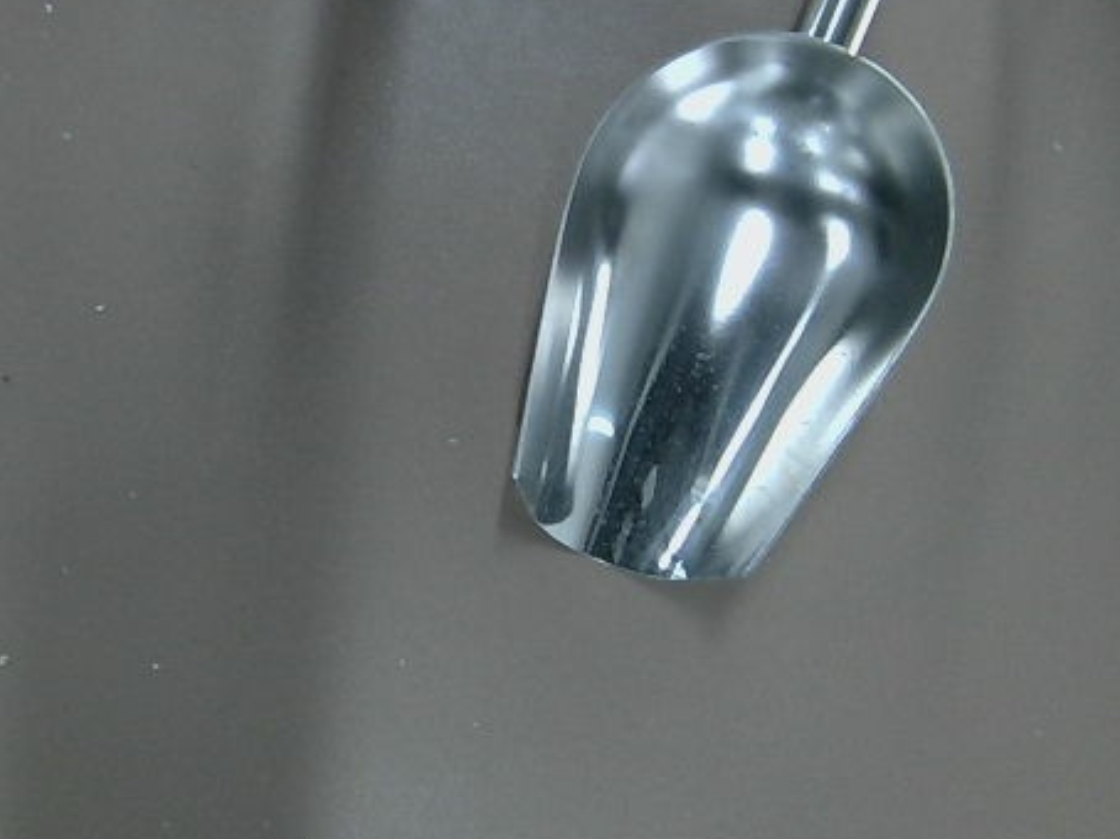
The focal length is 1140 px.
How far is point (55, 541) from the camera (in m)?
0.325
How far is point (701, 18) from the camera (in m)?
0.339
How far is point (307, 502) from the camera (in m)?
0.326
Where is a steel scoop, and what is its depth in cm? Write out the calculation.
Pixel: (758, 225)
Endpoints: (613, 108), (950, 221)
Size in the image = √((950 - 613)² + (221 - 108)²) = 355 px
Actual size ≈ 9.0 cm
Distance from the camera = focal length × actual size / size in the image = 1140 × 9.0 / 355 = 28.9 cm
